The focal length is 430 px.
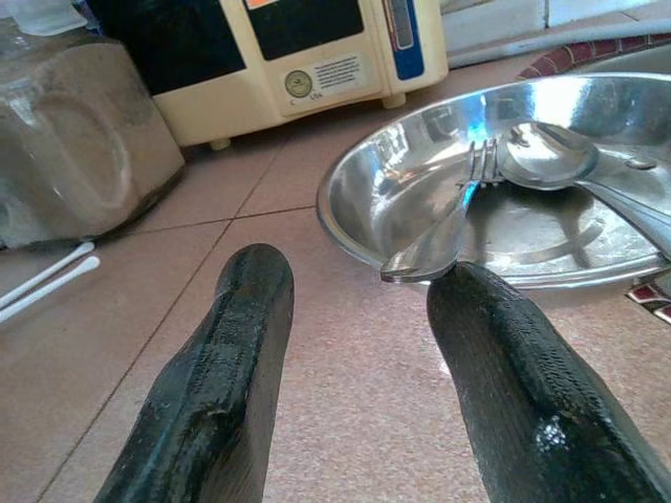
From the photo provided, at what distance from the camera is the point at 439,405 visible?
12.5cm

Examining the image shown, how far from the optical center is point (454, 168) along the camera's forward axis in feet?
0.729

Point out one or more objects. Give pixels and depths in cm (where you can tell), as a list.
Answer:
- spoon (545, 156): 18.4 cm
- fork (440, 236)

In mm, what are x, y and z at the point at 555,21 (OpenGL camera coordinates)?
(205, 215, -394)

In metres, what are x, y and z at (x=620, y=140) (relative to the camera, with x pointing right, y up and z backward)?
(0.132, 0.051, -0.195)

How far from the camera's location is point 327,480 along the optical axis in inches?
4.63

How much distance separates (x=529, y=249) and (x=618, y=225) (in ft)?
0.110

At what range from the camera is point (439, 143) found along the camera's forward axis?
228mm

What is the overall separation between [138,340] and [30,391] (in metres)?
0.051

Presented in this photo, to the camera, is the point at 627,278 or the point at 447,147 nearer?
the point at 627,278

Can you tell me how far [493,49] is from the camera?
362 millimetres

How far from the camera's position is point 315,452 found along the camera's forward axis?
0.126 m

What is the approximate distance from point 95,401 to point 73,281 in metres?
0.121

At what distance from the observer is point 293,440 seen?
13.1 centimetres

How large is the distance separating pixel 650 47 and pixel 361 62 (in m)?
0.223

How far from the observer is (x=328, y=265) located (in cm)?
19.8

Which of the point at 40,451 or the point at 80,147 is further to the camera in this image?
the point at 80,147

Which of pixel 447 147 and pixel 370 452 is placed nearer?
pixel 370 452
